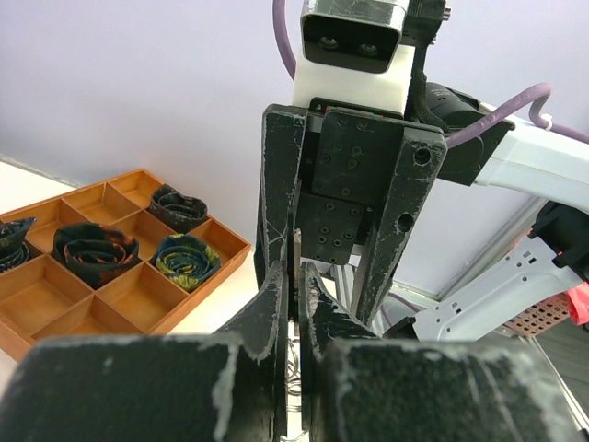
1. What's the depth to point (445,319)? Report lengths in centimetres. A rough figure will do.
47
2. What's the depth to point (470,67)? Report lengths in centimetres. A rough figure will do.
58
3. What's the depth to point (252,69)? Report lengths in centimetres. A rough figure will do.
58
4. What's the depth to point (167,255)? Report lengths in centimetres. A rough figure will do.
54
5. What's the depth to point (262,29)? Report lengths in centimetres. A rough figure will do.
55
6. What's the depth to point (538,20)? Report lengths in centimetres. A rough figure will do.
54
